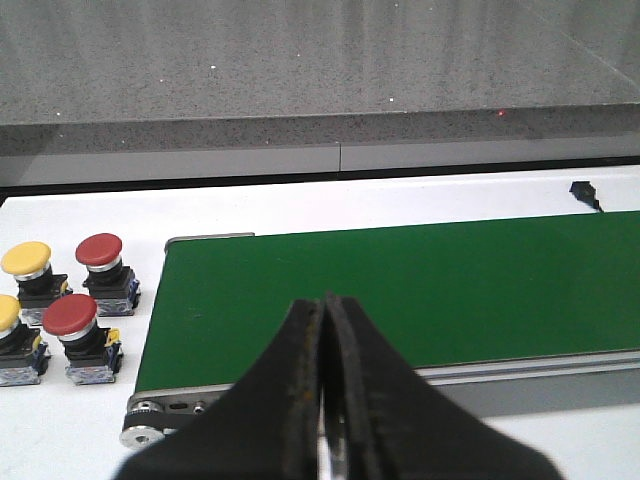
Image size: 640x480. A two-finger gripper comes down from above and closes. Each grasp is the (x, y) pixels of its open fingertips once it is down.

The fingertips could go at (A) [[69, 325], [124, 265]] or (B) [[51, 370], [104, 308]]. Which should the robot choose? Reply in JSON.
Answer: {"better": "B", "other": "finger_hits_object"}

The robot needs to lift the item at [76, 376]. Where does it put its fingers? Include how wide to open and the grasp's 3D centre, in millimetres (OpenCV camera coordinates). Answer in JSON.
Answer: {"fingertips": [[40, 358], [120, 320]], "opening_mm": 60, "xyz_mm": [-185, 94, 382]}

